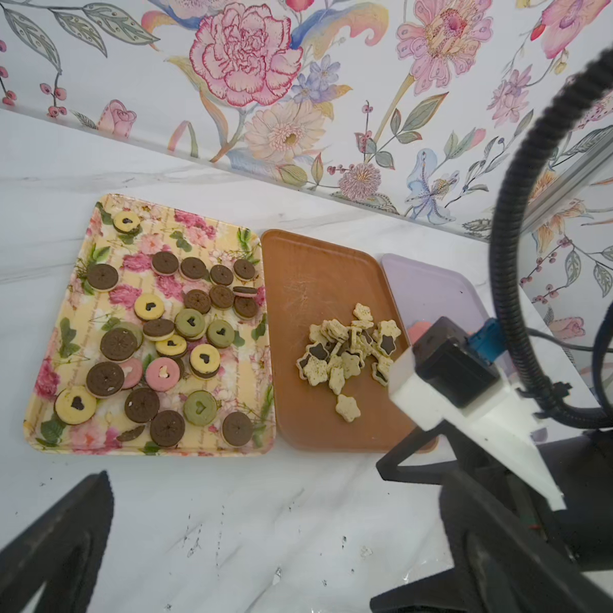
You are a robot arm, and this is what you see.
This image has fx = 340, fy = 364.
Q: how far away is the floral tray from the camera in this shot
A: The camera is 11.4 inches from the floral tray.
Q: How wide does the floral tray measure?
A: It measures about 8.5 inches.
